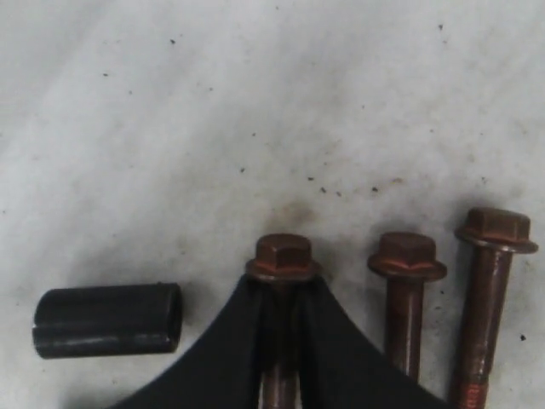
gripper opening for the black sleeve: 0.7 inches
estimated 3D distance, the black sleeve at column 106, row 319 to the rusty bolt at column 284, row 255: 1.9 inches
